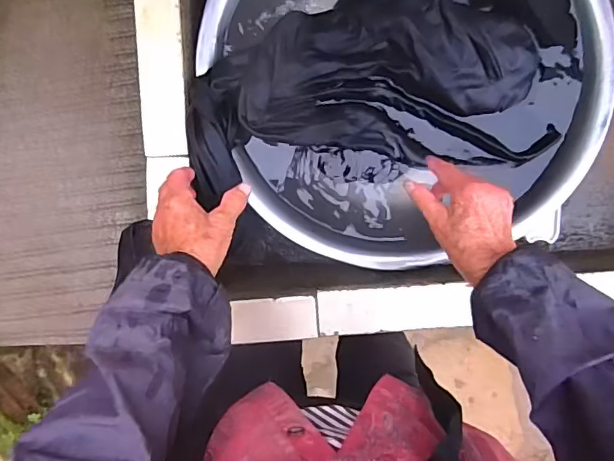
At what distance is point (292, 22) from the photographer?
580 mm

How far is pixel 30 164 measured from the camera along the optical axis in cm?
67.6

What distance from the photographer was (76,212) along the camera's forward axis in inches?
26.13

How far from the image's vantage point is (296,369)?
2.697 feet

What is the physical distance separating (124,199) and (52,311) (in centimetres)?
16.9

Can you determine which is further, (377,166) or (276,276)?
(276,276)

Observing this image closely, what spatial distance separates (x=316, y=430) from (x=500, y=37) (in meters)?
0.497

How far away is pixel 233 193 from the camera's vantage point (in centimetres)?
49.1

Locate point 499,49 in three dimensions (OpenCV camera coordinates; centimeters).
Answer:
(23.5, -22.2, 58.7)

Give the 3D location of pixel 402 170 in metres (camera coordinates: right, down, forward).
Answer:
(0.129, -0.082, 0.658)

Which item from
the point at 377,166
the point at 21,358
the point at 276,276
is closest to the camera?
the point at 377,166

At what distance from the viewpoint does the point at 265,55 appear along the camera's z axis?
0.591 meters

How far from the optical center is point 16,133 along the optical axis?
2.248 ft

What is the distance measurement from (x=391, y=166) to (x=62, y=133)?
1.473 feet

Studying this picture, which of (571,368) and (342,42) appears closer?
(571,368)

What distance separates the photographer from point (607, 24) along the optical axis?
588 mm

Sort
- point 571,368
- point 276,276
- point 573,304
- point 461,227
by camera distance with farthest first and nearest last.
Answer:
point 276,276 → point 461,227 → point 573,304 → point 571,368

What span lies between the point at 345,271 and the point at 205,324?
0.375 metres

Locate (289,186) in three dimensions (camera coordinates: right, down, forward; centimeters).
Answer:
(-2.3, -6.1, 67.1)

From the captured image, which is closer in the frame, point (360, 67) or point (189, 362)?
point (189, 362)

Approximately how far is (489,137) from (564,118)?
10.0 centimetres

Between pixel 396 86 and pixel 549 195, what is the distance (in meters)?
0.242

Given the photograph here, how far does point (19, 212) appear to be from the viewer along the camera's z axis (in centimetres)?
67.0
